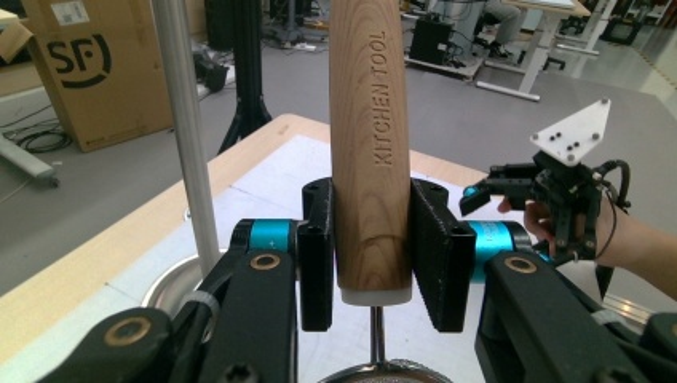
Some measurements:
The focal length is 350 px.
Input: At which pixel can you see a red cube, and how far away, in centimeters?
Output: There isn't a red cube in this view.
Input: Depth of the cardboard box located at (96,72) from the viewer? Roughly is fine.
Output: ~155cm
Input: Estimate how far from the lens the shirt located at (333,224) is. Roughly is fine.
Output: I can't find the shirt in this picture.
